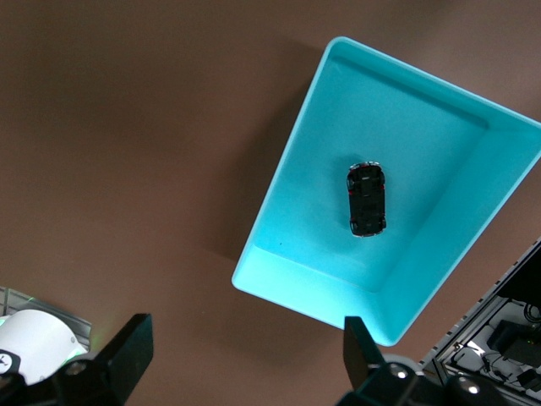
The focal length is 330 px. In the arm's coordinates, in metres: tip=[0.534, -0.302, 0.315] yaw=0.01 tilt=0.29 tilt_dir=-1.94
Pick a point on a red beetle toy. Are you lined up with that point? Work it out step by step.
Red beetle toy: at (365, 200)
Spot straight below the gripper: (287, 160)
Error right in the picture ≈ 0.108 m
Error up in the picture ≈ -0.047 m
Picture right, in the arm's axes = (cos(yaw), sin(yaw)) = (cos(0.01), sin(0.01)) = (1.000, 0.010)
Picture up, in the arm's axes = (-sin(yaw), cos(yaw)) = (-0.010, 1.000)
Move = error right · picture right + error up · picture up = 0.108 · (1.000, 0.010) + (-0.047) · (-0.010, 1.000) = (0.108, -0.046) m
New position = tip + move = (0.534, -0.302) + (0.108, -0.046) = (0.642, -0.348) m
Distance to move = √(0.108² + (-0.046)²) = 0.117 m
Lined up (within 0.02 m)? 0.117 ≥ 0.02, so no
